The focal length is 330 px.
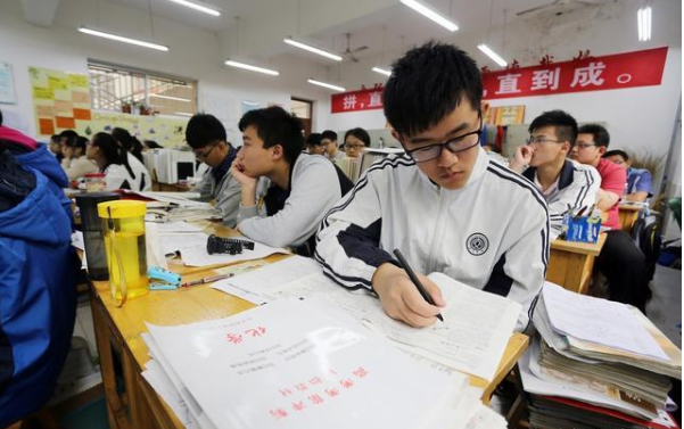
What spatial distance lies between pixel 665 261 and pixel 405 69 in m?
4.52

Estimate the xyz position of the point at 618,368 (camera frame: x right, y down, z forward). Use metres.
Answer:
(0.64, 0.36, 0.76)

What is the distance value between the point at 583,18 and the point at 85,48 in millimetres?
8178

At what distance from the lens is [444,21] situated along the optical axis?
425cm

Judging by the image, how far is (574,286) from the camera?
1689 millimetres

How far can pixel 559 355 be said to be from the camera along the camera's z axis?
0.80m

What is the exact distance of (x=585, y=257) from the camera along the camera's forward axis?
5.29ft

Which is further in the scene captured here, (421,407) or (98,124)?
(98,124)

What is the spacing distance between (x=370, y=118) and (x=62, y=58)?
239 inches

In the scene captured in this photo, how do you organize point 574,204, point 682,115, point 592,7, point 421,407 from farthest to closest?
point 592,7, point 682,115, point 574,204, point 421,407

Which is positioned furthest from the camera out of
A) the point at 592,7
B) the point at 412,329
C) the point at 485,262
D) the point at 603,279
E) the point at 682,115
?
the point at 592,7

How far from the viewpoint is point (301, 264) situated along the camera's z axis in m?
0.93

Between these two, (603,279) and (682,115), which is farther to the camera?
(682,115)

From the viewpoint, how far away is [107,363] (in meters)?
1.17

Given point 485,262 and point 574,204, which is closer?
point 485,262

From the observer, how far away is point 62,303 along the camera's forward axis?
96cm

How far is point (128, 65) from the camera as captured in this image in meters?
6.02

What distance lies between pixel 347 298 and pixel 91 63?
23.7 ft

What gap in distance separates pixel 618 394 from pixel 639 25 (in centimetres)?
573

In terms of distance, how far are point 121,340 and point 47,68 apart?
22.3 feet

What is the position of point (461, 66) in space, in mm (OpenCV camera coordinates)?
(279, -346, 763)

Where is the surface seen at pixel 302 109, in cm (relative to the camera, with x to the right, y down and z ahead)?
(-114, -299, 934)

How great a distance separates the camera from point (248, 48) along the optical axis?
6500 mm
